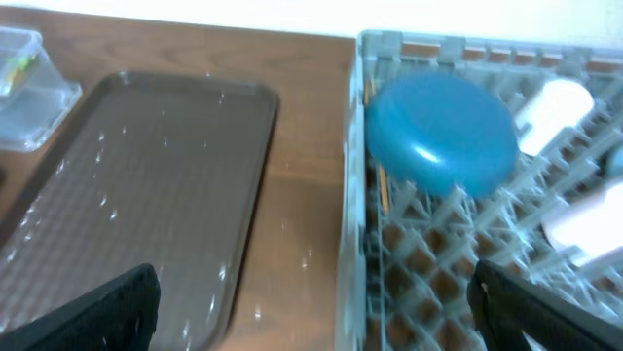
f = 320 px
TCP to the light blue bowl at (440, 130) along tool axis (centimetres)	27.4
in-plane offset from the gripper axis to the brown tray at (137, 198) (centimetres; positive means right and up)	-22.6, -12.8
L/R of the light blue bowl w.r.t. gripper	right
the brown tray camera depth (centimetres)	41.1
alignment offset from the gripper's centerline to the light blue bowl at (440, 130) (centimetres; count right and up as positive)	14.7, -3.2
